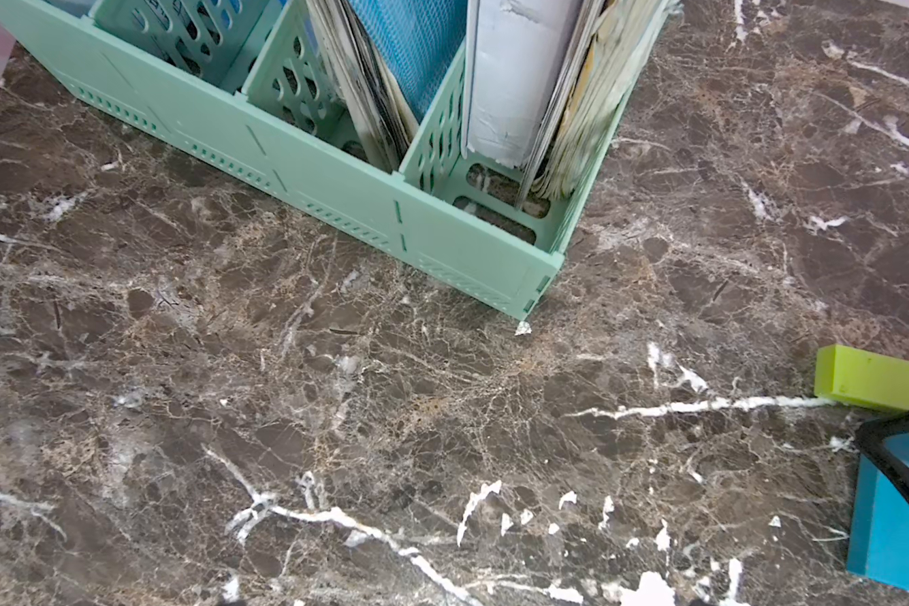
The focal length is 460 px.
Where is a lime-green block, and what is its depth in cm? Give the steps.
Position in the image: (860, 378)
Opposite edges: (866, 407), (879, 354)
Size in pixels = sqrt((879 - 866)^2 + (407 - 354)^2) = 55 px
Real size: about 3.2 cm
Distance from the camera = focal length * real size / size in pixels = 460 * 3.2 / 55 = 26.8 cm
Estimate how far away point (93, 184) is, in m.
0.294
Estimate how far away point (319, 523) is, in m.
0.269
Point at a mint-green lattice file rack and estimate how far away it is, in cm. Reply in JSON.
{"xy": [188, 54], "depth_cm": 27.3}
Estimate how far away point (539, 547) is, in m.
0.273
